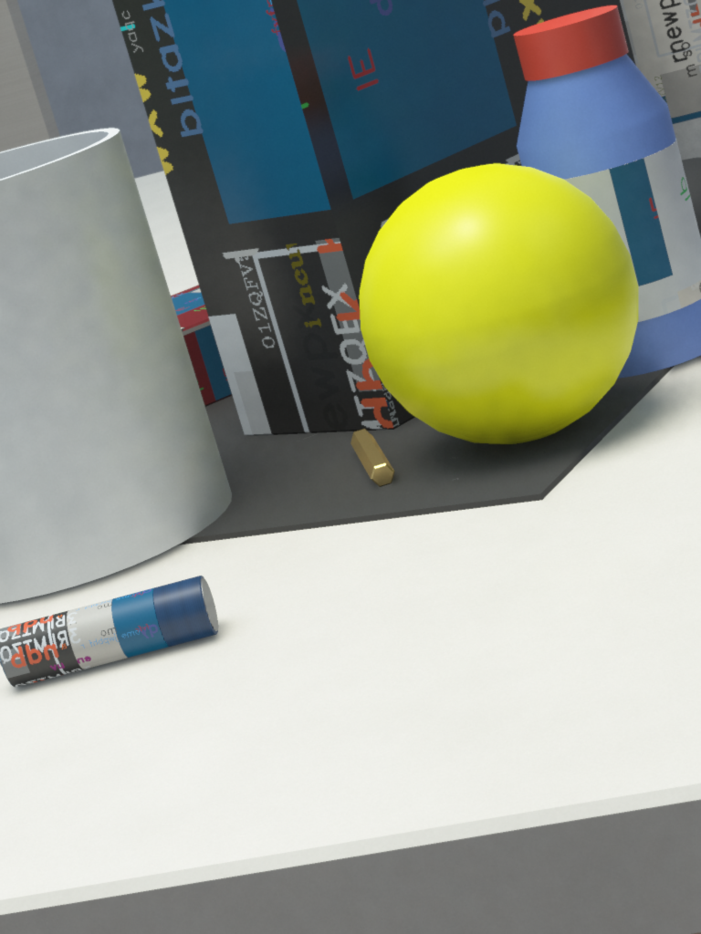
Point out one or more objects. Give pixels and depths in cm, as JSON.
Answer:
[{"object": "battery", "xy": [108, 631], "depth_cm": 51.9}, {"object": "ball", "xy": [498, 304], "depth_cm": 56.2}]

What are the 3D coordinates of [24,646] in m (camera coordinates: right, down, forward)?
(-0.076, 0.042, 0.521)

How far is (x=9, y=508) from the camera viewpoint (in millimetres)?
587

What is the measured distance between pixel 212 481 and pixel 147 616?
0.341 feet

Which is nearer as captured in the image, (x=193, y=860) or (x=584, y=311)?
(x=193, y=860)

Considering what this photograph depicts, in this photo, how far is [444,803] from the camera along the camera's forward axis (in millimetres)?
398

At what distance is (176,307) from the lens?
793 mm

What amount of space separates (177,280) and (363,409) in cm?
39.9

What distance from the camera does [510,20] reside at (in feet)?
2.29

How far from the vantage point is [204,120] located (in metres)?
0.66

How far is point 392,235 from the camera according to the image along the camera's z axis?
581 mm

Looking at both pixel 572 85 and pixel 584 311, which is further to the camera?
pixel 572 85

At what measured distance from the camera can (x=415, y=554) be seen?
0.54 m

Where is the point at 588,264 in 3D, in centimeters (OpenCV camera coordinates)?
(6.0, -5.1, 56.9)

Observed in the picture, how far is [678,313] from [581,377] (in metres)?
0.07

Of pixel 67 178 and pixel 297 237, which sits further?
pixel 297 237

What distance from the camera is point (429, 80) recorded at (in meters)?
0.67

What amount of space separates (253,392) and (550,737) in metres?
0.29
